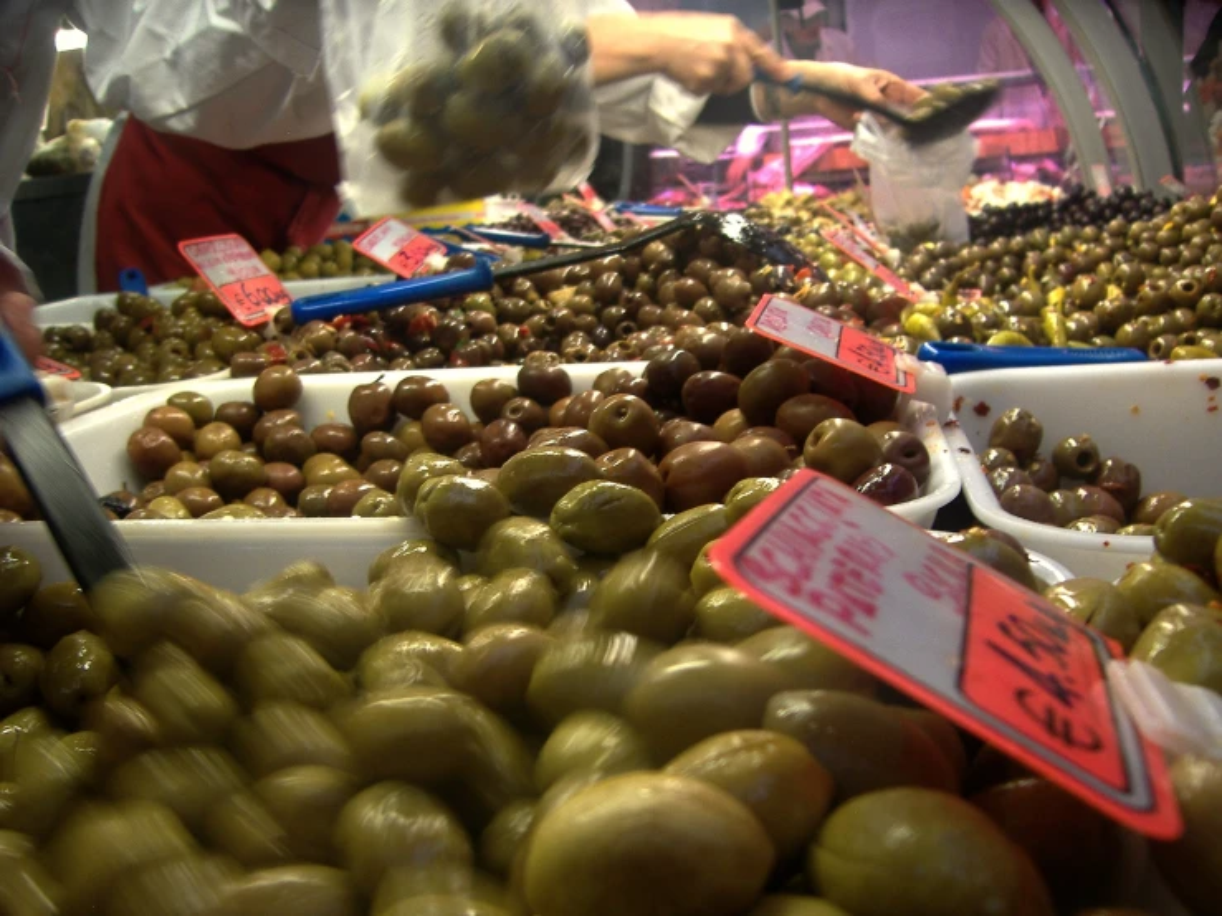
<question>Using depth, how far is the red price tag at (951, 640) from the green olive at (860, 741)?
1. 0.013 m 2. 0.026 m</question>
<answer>2. 0.026 m</answer>
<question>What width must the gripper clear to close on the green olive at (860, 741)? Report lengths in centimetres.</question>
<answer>1.8 cm.</answer>
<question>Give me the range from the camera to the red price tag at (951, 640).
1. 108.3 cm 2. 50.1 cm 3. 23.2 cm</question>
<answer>3. 23.2 cm</answer>
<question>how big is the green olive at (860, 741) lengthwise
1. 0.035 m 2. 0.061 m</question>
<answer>1. 0.035 m</answer>
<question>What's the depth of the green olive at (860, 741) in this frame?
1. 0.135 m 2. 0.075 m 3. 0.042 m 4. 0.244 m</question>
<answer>4. 0.244 m</answer>
